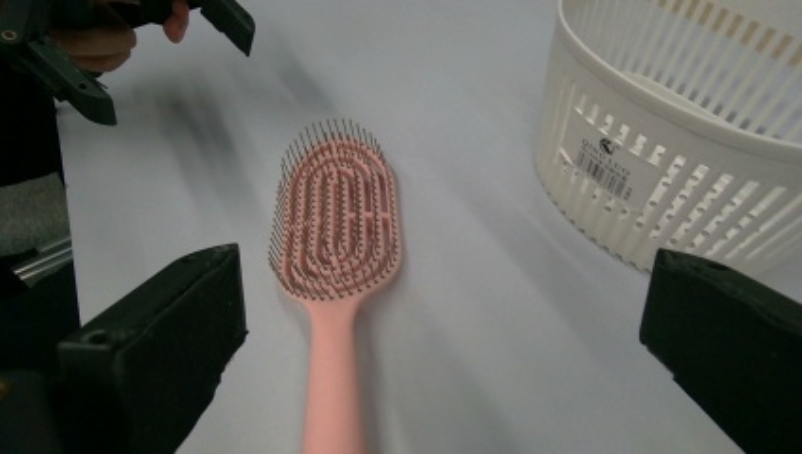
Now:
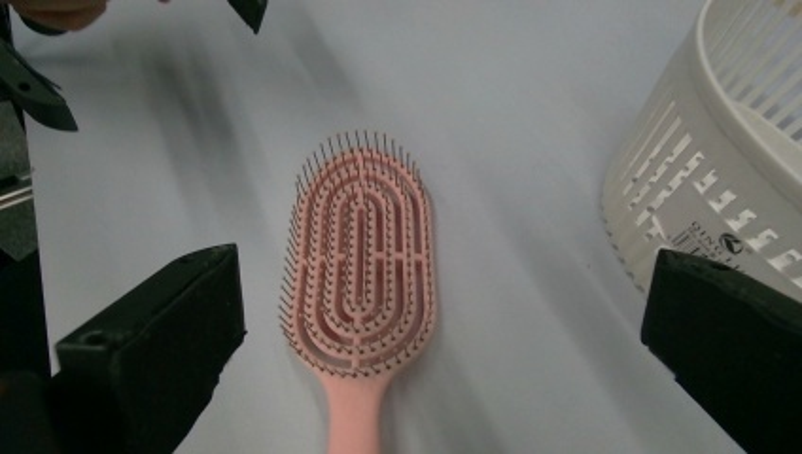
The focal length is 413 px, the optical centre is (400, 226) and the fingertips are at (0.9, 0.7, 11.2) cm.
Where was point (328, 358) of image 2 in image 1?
[310, 289]
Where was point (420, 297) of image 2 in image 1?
[387, 243]
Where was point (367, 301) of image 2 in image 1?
[342, 248]
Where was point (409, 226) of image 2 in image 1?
[376, 192]
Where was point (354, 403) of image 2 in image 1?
[332, 318]
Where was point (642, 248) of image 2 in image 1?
[561, 183]
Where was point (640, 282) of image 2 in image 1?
[570, 216]
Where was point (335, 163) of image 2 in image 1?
[314, 151]
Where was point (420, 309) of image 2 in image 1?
[387, 251]
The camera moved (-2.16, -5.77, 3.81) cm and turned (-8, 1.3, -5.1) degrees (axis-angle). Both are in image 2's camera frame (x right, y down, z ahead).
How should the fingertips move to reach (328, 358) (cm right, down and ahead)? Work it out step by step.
Match in image 1: (310, 289)
Lens distortion: small
With the camera's turn undone = (310, 289) rotated by (8, -1.3, 5.1) degrees = (298, 223)
Shift in y = 223 − 358 = -135 px
Pixels from centre = 223 − 226 = -3 px
Depth = (focal length × move down − pixels from centre × move ahead) / shift = (413 × (-5.77) − (-3) × 3.81) / (-135) = (-2383.01 − (-11.43)) / (-135) = -2371.58 / (-135) = 17.6 cm
Right of the camera = (x − centre x) × depth / focal length = (328 − 400) × 17.6 / 413 = -3.1 cm
Down from the camera = (y − centre y) × depth / focal length = (358 − 226) × 17.6 / 413 = 5.6 cm
Offset = (right, down, depth) − fingertips = (-3.1, 5.6, 17.6) − (0.9, 0.7, 11.2) = (-4.0, 4.9, 6.4) cm
Between the fingers? no
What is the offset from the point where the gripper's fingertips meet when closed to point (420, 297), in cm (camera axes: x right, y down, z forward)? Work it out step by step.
Match in image 1: (387, 243)
Lens distortion: small
With the camera's turn undone = (387, 243) rotated by (8, -1.3, 5.1) degrees = (379, 184)
Shift in y = 184 − 297 = -113 px
Pixels from centre = 184 − 226 = -42 px
Depth = (focal length × move down − pixels from centre × move ahead) / shift = (413 × (-5.77) − (-42) × 3.81) / (-113) = (-2383.01 − (-160.02)) / (-113) = -2222.99 / (-113) = 19.7 cm
Right of the camera = (x − centre x) × depth / focal length = (420 − 400) × 19.7 / 413 = 1.0 cm
Down from the camera = (y − centre y) × depth / focal length = (297 − 226) × 19.7 / 413 = 3.4 cm
Offset = (right, down, depth) − fingertips = (1.0, 3.4, 19.7) − (0.9, 0.7, 11.2) = (0.1, 2.7, 8.5) cm
Between the fingers? no
